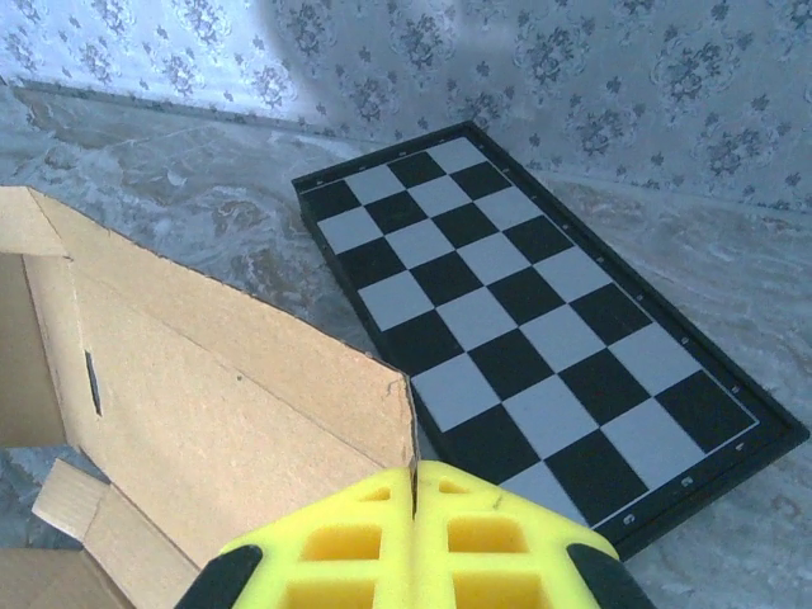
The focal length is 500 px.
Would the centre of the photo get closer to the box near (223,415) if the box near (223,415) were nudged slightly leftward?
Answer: no
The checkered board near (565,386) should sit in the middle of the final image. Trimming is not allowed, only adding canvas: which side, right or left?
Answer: right
